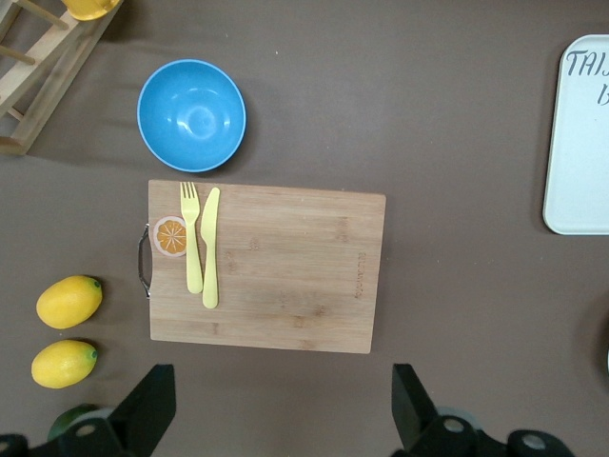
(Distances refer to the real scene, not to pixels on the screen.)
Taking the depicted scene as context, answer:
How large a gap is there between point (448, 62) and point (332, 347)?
0.429 m

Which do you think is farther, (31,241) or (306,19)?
(31,241)

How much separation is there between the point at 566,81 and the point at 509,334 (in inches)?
14.35

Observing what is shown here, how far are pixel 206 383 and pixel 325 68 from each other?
1.607 ft

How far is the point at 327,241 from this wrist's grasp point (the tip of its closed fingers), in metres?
0.359

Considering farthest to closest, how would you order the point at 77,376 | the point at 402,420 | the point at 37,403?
the point at 37,403 > the point at 77,376 > the point at 402,420

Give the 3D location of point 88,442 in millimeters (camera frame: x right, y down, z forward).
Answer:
(-59, 56, 98)

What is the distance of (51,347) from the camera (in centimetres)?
51.5

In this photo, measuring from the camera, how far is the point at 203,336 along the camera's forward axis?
0.542 meters

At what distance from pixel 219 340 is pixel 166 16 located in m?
0.450

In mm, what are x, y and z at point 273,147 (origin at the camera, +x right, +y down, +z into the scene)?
(-47, -118, 507)

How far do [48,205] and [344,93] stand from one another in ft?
1.458

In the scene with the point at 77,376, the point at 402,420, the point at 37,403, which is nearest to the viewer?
the point at 402,420

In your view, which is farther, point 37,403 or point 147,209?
point 37,403

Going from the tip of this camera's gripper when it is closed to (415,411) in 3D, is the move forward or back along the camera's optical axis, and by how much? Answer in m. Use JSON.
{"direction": "back", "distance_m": 0.050}

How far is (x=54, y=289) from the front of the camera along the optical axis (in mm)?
491

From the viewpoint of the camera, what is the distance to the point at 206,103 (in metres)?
0.486

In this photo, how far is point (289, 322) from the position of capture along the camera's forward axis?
0.538 metres

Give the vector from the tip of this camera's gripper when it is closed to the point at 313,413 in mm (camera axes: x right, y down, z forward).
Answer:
(20, 220, 408)

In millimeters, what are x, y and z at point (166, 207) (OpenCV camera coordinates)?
(-194, -35, 509)

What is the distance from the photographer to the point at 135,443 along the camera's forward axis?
11.7cm

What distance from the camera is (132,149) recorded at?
506mm

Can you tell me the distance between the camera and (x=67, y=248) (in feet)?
1.735

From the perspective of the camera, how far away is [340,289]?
529 millimetres

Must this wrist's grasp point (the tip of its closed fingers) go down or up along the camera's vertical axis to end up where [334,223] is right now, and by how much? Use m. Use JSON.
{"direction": "up", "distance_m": 0.075}

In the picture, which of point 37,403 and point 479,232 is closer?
point 479,232

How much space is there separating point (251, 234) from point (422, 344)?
0.303 meters
